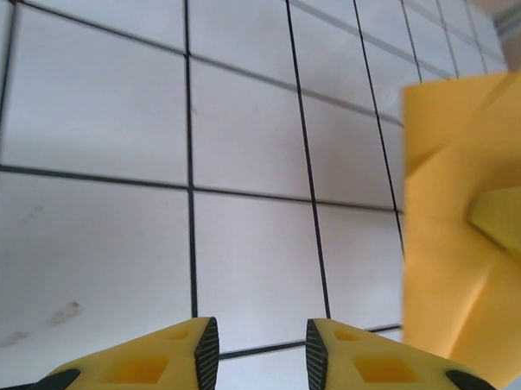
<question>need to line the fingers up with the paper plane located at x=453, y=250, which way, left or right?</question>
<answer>Right.</answer>
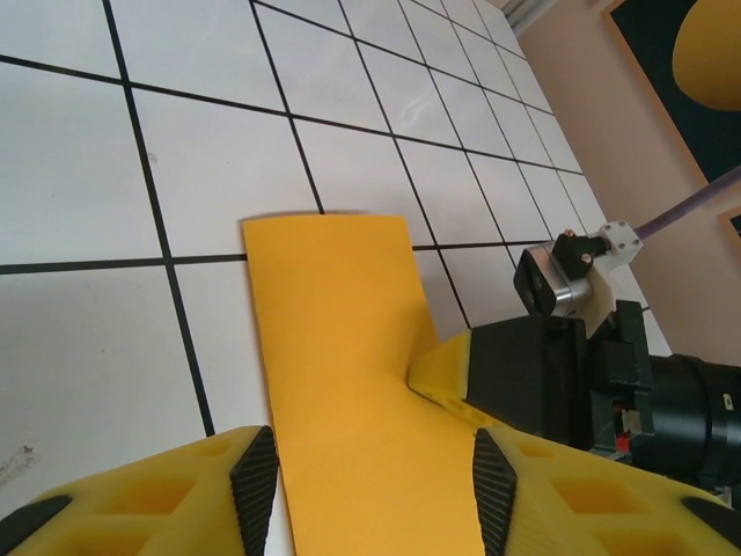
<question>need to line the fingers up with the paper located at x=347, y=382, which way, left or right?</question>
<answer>Left.</answer>
